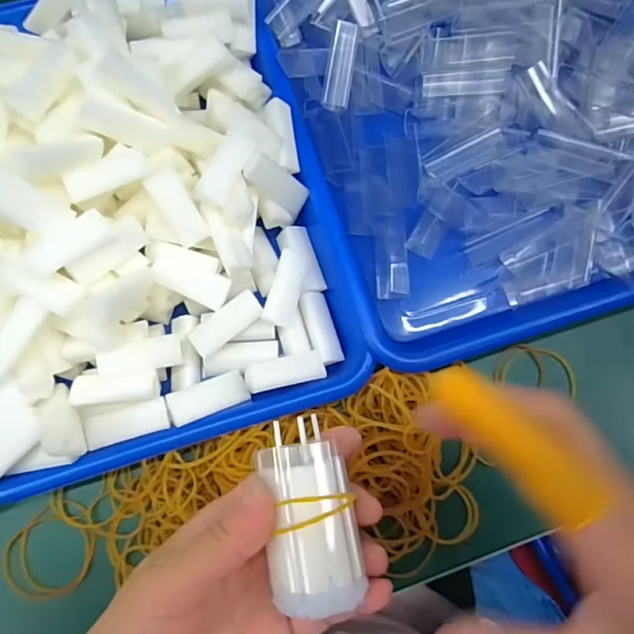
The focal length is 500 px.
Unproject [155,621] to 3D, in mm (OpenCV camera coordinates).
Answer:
(-59, 111, 186)

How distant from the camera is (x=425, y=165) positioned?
1.066 feet

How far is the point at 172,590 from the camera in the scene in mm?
189

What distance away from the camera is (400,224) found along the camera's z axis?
322 millimetres

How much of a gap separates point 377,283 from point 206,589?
19.6 cm

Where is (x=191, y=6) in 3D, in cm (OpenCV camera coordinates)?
(-8.4, -20.8, 31.9)

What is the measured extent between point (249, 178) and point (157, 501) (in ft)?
0.627

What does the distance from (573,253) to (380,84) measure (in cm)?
16.9

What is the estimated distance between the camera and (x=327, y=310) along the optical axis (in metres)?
0.318

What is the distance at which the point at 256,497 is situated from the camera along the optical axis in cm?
19.2

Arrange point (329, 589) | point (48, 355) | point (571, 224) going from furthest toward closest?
point (571, 224)
point (48, 355)
point (329, 589)

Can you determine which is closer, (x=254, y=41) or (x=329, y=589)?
(x=329, y=589)

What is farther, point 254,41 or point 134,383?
point 254,41

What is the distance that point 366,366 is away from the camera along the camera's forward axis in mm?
294

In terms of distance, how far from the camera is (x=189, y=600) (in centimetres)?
18.9

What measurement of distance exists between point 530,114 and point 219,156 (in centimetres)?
20.7

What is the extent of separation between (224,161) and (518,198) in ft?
0.612

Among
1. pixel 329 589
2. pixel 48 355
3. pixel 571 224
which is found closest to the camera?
pixel 329 589

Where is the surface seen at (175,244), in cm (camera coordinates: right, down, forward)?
(-8.4, -4.4, 28.9)

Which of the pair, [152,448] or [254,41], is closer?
[152,448]

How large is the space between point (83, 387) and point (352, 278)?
16.9cm

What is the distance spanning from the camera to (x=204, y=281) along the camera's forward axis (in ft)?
0.949

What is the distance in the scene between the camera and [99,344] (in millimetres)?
259
